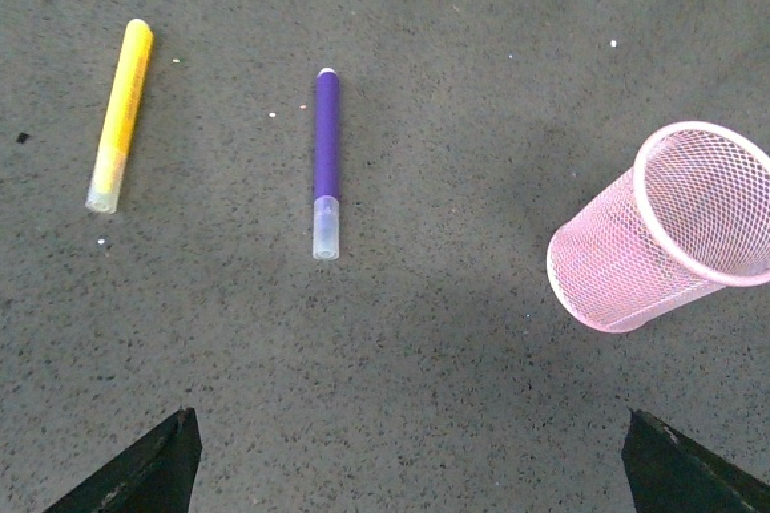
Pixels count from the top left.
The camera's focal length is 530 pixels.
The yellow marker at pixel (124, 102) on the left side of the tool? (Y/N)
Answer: Y.
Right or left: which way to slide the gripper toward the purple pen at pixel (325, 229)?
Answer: left
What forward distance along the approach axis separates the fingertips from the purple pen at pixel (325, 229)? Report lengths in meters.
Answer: 0.210
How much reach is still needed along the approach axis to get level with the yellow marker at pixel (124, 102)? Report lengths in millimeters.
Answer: 251
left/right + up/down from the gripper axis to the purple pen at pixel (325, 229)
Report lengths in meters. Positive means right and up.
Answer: (-0.028, -0.037)
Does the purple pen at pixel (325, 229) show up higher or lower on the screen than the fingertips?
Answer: Higher.
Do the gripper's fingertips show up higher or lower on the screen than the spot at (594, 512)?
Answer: Higher.
